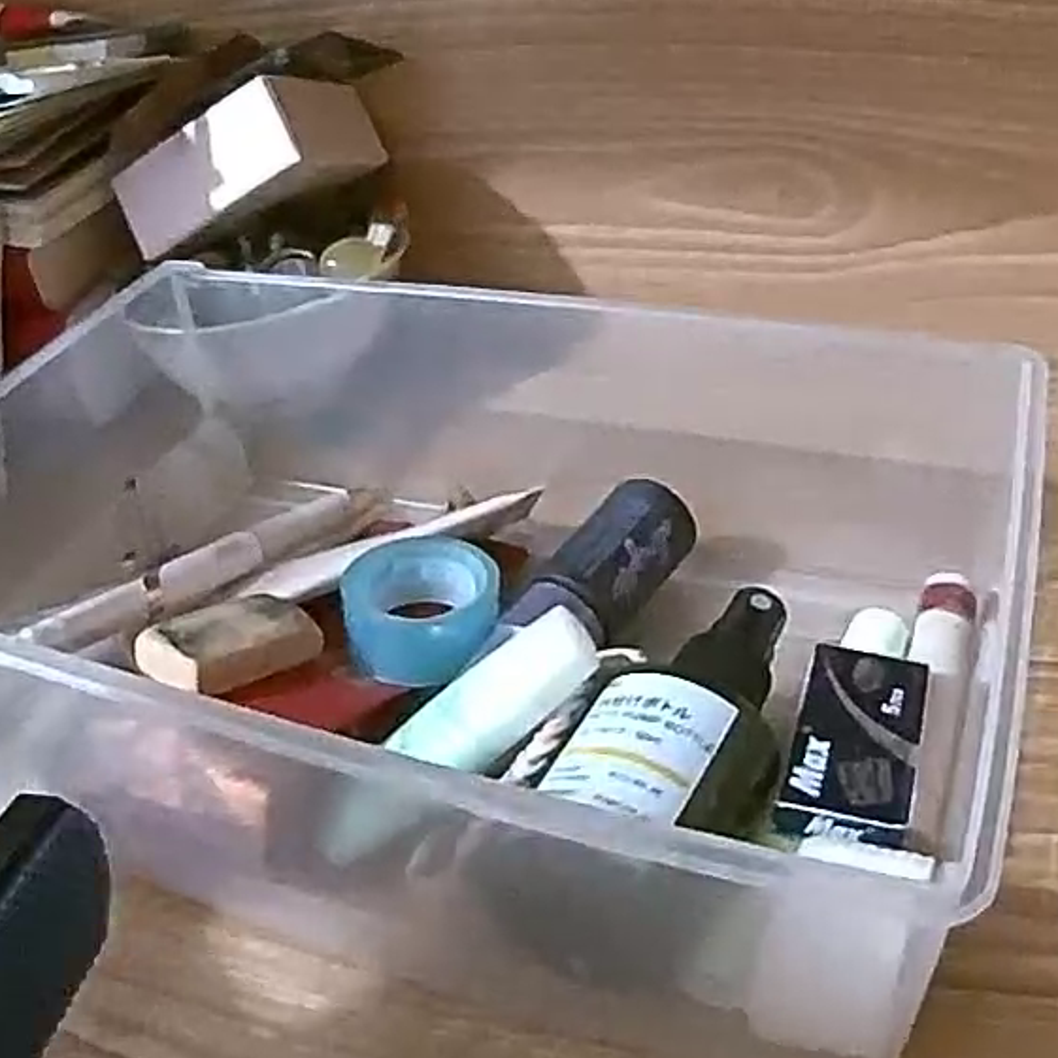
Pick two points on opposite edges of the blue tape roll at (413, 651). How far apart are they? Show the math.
Actual size ≈ 3.8 cm
Edge pixels: (342, 611), (496, 611)
Apparent size = 496 - 342 = 154 px
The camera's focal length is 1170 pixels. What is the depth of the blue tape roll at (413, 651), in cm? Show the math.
Distance from the camera = focal length × actual size / apparent size = 1170 × 3.8 / 154 = 28.9 cm
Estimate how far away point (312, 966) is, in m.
0.225
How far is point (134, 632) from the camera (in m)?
0.278
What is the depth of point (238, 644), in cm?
25.8
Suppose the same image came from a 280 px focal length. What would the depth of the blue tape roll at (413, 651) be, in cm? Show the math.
Distance from the camera = focal length × actual size / apparent size = 280 × 3.8 / 154 = 6.9 cm
